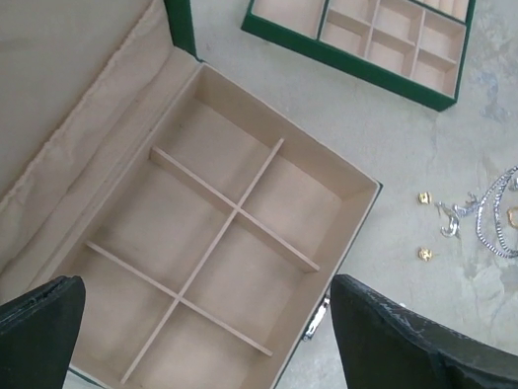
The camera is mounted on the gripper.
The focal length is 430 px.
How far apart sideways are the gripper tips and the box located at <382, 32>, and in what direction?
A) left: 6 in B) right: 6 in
B
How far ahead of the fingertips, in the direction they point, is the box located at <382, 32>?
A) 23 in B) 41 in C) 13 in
C
